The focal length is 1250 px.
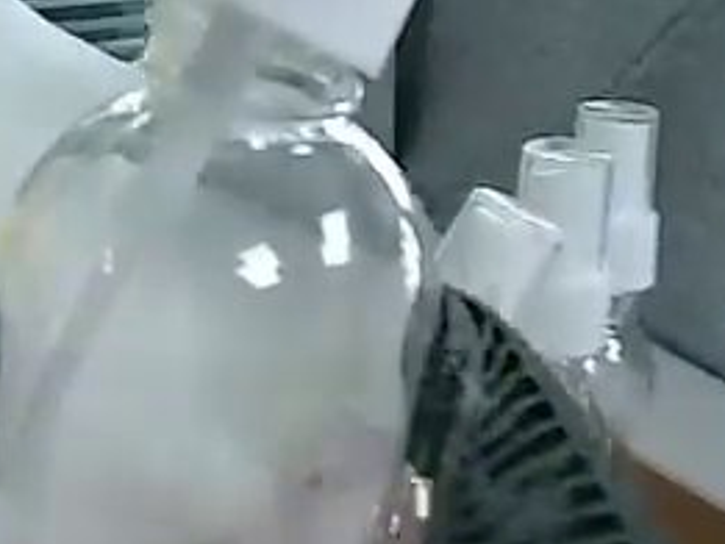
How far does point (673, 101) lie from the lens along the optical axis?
0.481 m

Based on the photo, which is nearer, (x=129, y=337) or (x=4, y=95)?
(x=129, y=337)

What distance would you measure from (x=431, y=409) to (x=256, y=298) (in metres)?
0.025

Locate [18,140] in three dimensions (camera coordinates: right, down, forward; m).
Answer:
(-0.142, -0.054, 0.505)

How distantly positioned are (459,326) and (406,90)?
451mm

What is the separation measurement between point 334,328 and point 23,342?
0.029 m

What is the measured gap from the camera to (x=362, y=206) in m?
0.115

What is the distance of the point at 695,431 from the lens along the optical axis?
1.545 ft

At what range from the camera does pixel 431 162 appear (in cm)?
56.9

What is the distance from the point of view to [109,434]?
11.6cm

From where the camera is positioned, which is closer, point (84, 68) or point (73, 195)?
point (73, 195)

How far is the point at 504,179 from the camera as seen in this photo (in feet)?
1.787

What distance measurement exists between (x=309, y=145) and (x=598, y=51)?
1.315 ft

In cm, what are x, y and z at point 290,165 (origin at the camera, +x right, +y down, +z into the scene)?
(-0.6, -0.9, 11.1)

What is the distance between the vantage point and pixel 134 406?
0.376 feet

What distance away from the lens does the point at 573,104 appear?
510 mm
